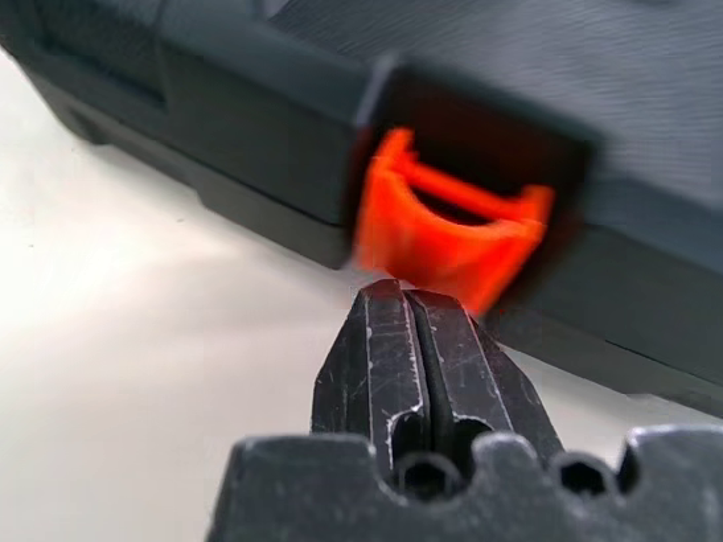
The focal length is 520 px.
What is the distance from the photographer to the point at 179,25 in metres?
0.09

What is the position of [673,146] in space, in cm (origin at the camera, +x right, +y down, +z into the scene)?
(4.8, -1.9, 8.0)

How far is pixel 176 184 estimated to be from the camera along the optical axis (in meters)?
0.14

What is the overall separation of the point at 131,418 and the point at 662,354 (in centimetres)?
11.1

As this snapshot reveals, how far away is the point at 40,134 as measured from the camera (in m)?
0.15

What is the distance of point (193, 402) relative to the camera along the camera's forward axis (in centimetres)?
11.7

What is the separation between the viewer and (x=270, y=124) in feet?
0.30

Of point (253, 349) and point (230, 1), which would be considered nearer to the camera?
point (230, 1)

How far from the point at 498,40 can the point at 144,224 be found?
9.8 cm

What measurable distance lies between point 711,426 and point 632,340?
0.04 m

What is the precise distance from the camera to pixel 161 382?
0.12 meters

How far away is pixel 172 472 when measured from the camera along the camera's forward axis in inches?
4.34

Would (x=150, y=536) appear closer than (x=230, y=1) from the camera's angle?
No

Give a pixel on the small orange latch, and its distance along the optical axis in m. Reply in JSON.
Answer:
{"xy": [451, 229], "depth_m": 0.080}

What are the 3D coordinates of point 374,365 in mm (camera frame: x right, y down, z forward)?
(2, 12, 65)

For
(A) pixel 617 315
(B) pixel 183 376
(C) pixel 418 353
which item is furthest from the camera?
(B) pixel 183 376

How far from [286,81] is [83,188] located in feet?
0.28

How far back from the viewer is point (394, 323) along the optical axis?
0.253 ft
